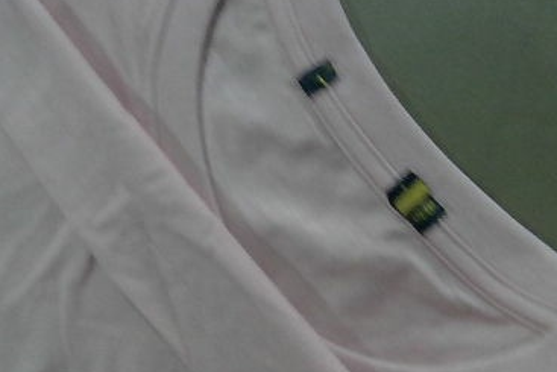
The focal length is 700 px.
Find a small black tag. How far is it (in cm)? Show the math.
Position in the image: (316, 79)
Edge pixels: (302, 88), (334, 68)
Size in the image = √((334 − 302)² + (88 − 68)²) = 38 px
Real size ≈ 1.3 cm
Depth = focal length × real size / size in the image = 700 × 1.3 / 38 = 23.9 cm
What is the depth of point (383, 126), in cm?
22.8
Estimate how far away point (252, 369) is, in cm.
22.5
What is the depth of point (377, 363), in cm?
22.4
